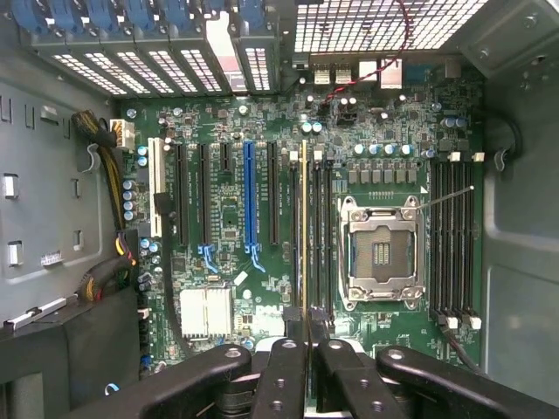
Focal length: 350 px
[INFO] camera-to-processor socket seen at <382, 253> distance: 30.7 cm
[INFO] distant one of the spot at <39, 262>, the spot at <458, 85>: The spot at <458, 85>
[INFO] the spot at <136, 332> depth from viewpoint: 28.8 cm
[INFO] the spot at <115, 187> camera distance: 29.8 cm
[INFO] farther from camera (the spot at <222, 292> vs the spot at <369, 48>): The spot at <222, 292>
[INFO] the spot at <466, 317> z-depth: 29.4 cm
